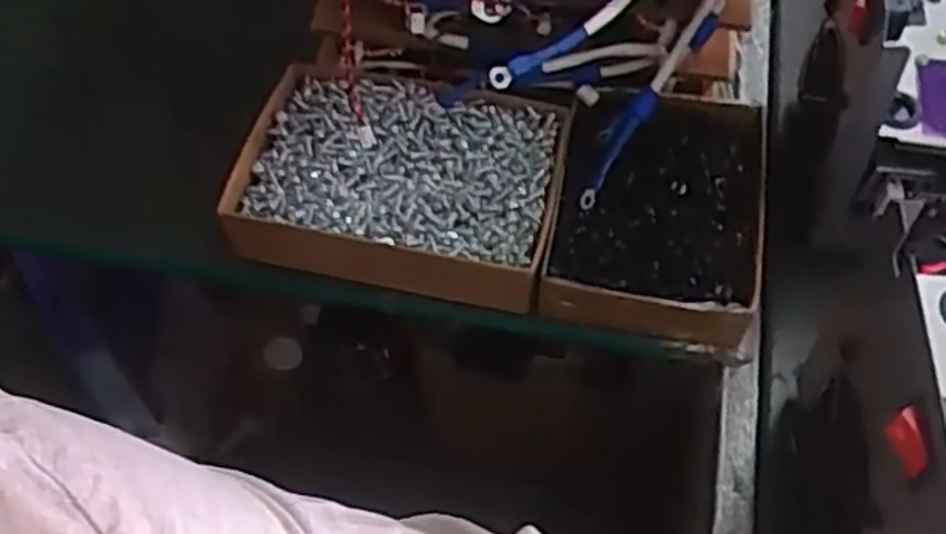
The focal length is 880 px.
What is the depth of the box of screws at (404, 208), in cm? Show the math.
Edges: (240, 150), (555, 212)
True size ≈ 22.2 cm
Size in pixels = √((555 − 240)² + (212 − 150)²) = 321 px
Distance = focal length × true size / size in pixels = 880 × 22.2 / 321 = 60.9 cm
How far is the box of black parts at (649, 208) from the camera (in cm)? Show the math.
Edges: (666, 95), (666, 339)
True size ≈ 16.3 cm
Size in pixels = 339 − 95 = 244 px
Distance = focal length × true size / size in pixels = 880 × 16.3 / 244 = 58.8 cm
